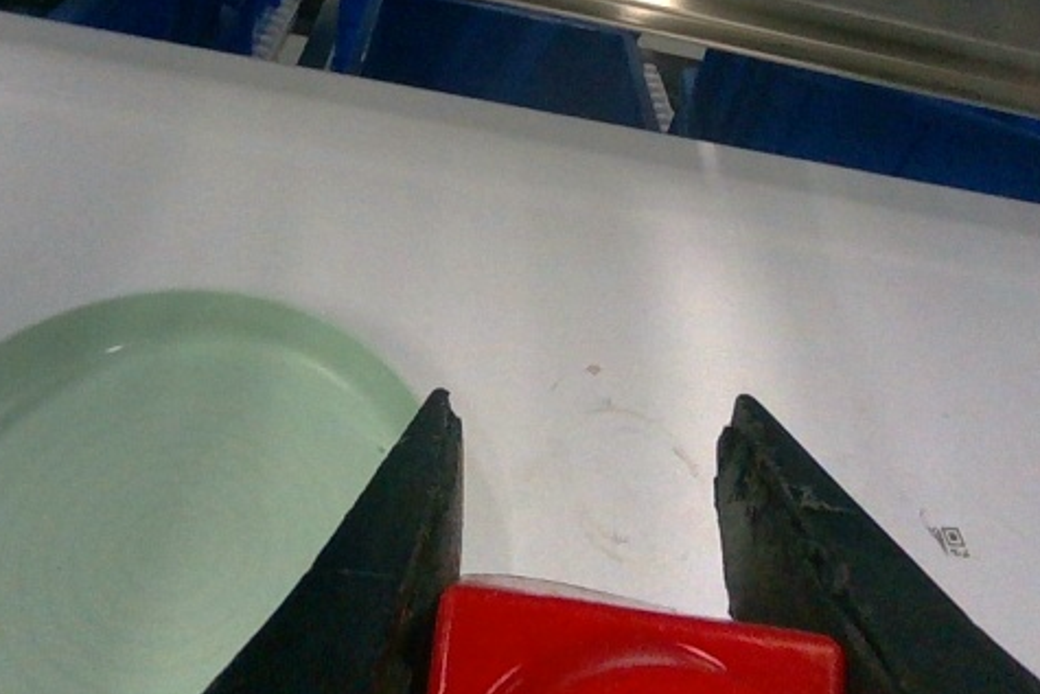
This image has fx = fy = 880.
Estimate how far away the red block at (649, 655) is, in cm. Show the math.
Physical size ~ 3.3 cm
Opposite edges: (432, 655), (844, 655)
Apparent size = 844 - 432 = 412 px
Depth = focal length * physical size / apparent size = 880 * 3.3 / 412 = 7.0 cm
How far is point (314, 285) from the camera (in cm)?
36.8
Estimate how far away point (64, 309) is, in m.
0.334
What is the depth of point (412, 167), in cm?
43.4
